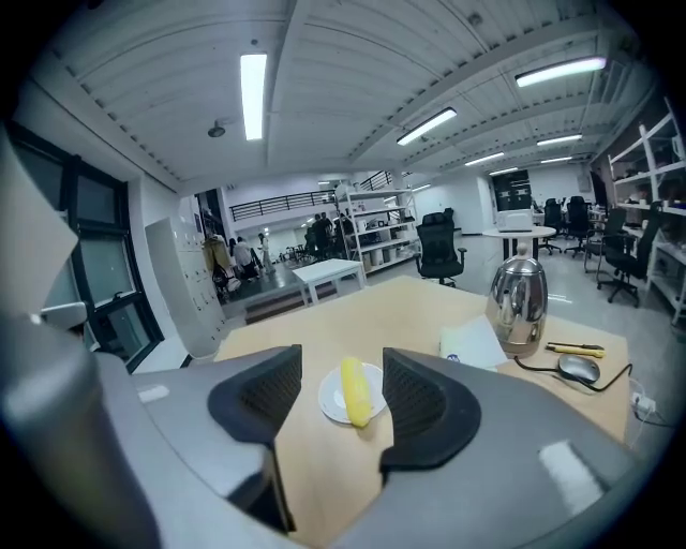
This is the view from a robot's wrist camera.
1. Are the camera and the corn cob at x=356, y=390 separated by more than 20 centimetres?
yes
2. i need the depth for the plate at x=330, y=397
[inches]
Around 11.1 inches.
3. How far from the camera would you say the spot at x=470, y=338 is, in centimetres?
Depth: 25.3 centimetres.
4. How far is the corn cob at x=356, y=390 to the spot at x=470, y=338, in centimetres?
About 24.2 centimetres apart.
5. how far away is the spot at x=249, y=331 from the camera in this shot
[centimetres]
Roughly 64.2 centimetres.
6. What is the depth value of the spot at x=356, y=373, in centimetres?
Its depth is about 29.8 centimetres.
